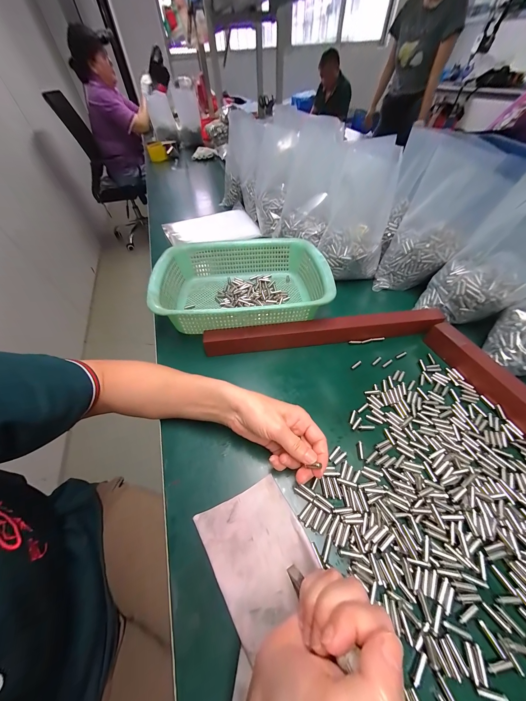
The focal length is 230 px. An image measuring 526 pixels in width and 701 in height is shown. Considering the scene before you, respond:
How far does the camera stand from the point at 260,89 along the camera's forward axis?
133.1 cm

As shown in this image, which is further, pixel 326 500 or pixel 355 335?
pixel 355 335

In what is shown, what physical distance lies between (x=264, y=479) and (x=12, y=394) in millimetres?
259

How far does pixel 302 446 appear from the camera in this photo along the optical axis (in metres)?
0.24

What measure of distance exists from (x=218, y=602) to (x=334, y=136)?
738 mm

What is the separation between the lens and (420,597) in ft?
0.65

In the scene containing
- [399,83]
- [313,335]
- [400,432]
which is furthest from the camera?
[399,83]

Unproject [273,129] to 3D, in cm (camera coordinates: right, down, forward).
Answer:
(2.5, -52.5, 53.7)

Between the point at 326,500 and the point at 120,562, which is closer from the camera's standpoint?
the point at 326,500

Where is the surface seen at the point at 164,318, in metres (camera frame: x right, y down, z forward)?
(-0.172, -0.057, 0.396)

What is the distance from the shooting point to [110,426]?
25.87 inches

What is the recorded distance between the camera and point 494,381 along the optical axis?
317mm

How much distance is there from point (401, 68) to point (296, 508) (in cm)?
219.3

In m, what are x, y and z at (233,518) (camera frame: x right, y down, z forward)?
(-0.031, 0.176, 0.237)

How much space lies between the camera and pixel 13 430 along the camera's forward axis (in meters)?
0.20

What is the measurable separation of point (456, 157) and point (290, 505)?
21.22 inches

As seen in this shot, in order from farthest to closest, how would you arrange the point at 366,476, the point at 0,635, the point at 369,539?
1. the point at 366,476
2. the point at 369,539
3. the point at 0,635

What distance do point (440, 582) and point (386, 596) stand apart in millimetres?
54

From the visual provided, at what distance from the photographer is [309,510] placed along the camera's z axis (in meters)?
0.24

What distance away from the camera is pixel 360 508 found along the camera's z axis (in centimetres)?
24.0

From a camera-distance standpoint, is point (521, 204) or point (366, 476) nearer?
point (366, 476)

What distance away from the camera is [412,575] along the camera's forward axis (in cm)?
20.8

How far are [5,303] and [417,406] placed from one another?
2.13 m
